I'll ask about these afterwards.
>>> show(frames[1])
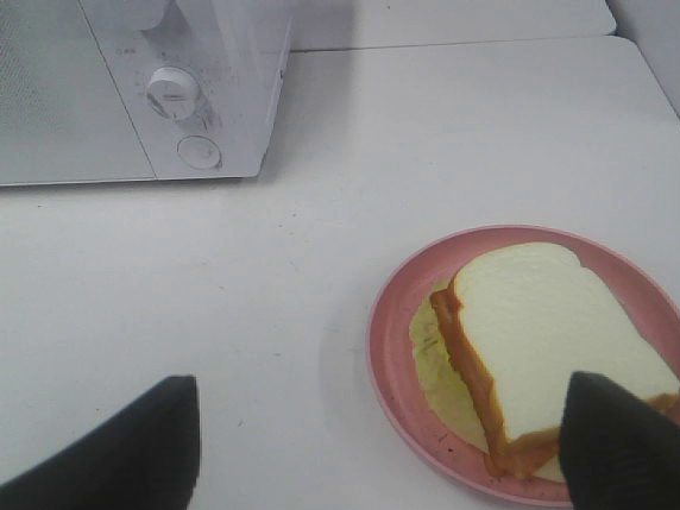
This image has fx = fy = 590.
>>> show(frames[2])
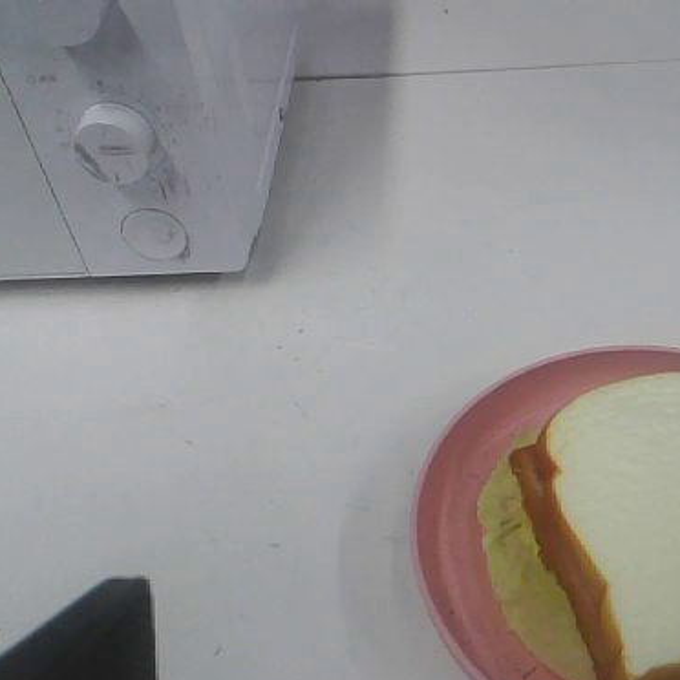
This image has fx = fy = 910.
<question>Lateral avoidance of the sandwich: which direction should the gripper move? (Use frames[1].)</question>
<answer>left</answer>
